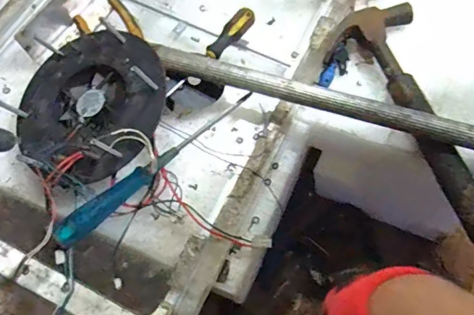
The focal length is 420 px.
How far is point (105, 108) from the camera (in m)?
0.419
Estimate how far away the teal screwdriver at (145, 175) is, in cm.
44.7
